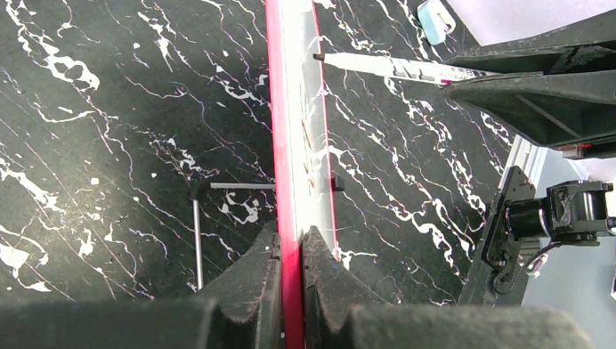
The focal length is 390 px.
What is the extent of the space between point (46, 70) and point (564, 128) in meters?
0.379

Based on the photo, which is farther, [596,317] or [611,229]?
[596,317]

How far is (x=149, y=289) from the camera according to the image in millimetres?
324

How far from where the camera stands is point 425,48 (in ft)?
1.991

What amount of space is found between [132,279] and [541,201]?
57.2 centimetres

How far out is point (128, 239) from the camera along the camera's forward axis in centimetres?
32.3

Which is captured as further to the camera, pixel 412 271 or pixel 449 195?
pixel 449 195

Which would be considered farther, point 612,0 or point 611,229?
point 612,0

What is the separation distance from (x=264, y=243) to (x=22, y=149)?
0.280 meters

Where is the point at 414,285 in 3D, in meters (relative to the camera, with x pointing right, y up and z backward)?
(0.137, -0.143, -0.493)

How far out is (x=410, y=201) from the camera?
0.521 meters

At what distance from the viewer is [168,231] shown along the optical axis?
34.2 centimetres

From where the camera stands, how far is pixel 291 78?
0.141 metres

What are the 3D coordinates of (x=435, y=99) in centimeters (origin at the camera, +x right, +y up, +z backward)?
(19.5, 11.5, -59.6)

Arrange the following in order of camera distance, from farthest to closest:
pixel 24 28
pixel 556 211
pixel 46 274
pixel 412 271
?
pixel 556 211
pixel 412 271
pixel 24 28
pixel 46 274

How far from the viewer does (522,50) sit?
19.9 centimetres

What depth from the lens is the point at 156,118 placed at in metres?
0.357

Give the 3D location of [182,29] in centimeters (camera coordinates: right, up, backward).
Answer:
(-12.8, 14.7, -39.0)

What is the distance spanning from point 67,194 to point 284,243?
26.3 cm

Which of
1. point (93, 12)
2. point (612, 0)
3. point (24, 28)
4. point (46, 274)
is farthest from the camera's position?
point (612, 0)

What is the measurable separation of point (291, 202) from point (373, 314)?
0.093 metres

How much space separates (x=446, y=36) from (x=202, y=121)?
1.509ft

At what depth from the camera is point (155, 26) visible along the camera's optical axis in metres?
0.376
